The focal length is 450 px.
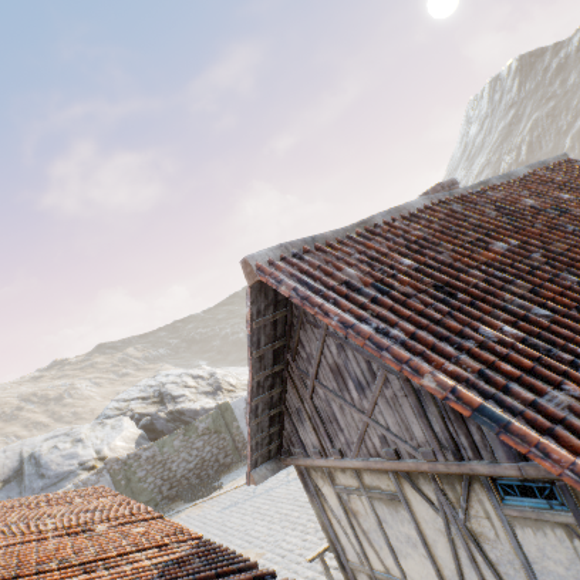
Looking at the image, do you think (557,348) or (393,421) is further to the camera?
(393,421)

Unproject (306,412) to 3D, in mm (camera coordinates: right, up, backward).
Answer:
(222, -1849, -6701)

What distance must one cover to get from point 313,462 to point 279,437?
2.85 feet

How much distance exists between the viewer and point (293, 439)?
732 cm

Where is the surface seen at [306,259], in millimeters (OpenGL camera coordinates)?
(174, 346, -5581)

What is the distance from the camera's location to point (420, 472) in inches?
218

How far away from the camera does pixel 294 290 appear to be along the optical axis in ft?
16.3

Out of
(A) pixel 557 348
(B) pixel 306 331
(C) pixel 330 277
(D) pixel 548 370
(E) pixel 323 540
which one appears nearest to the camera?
(D) pixel 548 370

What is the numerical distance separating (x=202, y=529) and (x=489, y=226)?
14.2 meters

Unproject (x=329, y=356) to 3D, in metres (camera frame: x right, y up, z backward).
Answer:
(0.48, -0.88, -5.91)

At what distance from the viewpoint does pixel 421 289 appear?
16.8 feet

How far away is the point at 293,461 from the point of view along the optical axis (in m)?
7.43

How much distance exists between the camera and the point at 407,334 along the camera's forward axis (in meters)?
4.40

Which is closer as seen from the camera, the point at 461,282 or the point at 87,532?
the point at 461,282

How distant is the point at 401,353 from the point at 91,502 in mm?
8994

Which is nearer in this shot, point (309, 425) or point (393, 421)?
point (393, 421)

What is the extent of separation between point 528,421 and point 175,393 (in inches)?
1179

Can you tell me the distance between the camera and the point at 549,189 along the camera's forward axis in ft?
27.0

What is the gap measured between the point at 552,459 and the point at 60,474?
22.9 m

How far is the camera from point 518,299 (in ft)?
16.3

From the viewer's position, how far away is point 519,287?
5256 mm

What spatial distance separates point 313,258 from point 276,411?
2.80 meters

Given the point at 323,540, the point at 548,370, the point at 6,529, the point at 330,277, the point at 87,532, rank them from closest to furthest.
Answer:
the point at 548,370 < the point at 330,277 < the point at 87,532 < the point at 6,529 < the point at 323,540
